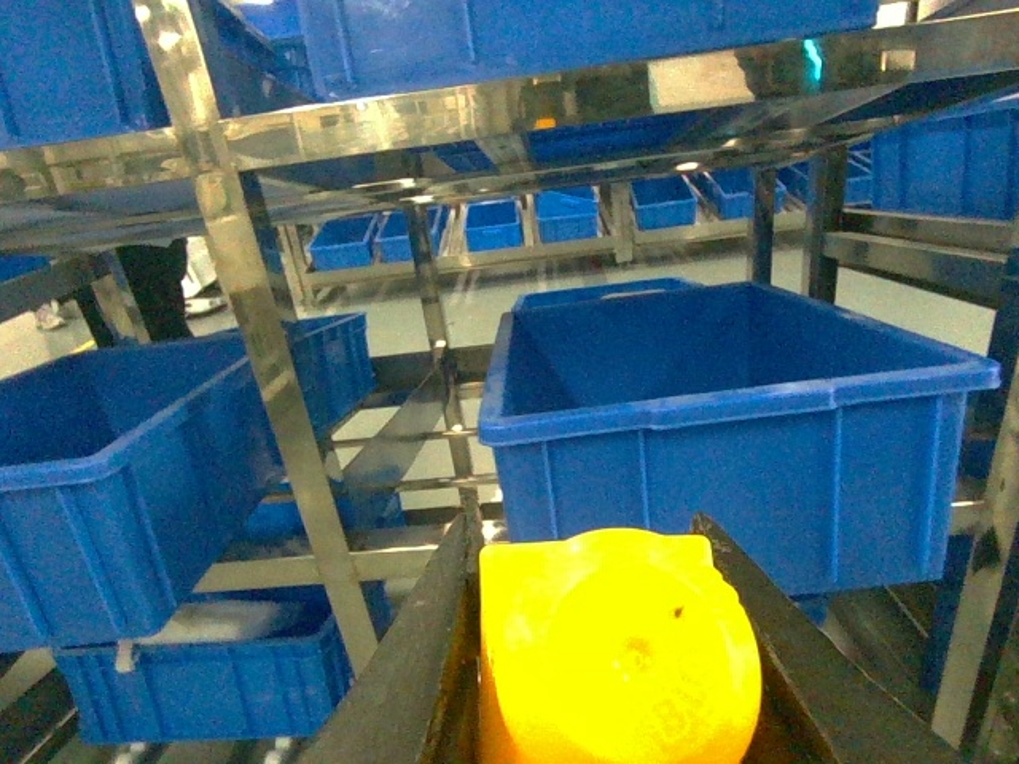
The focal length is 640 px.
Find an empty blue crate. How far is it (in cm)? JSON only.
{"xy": [733, 420], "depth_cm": 43.6}
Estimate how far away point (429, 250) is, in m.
1.243
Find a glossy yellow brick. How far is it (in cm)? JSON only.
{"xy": [620, 653], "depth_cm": 6.6}
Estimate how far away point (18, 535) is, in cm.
49.9
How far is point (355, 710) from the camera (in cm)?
6.3
